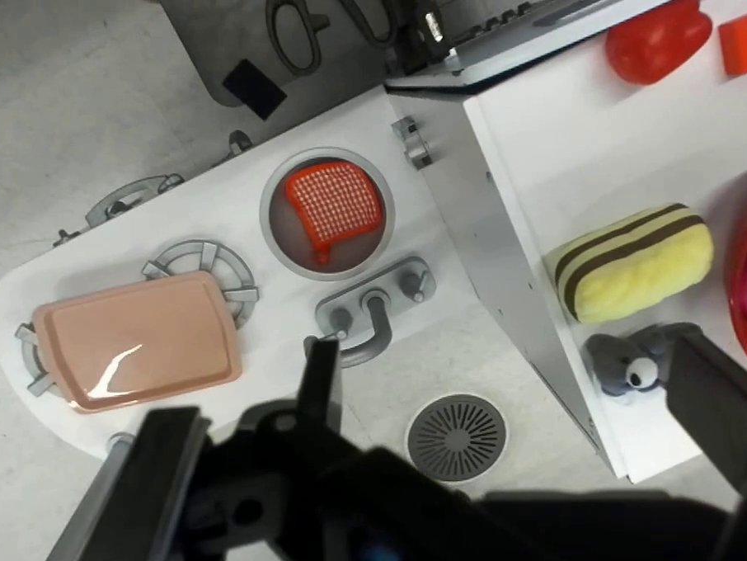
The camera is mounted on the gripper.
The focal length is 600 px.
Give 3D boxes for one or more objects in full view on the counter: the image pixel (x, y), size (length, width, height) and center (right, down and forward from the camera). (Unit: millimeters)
- yellow striped plush toy: [627, 266]; [86, 46, 47]; [147, -12, 353] mm

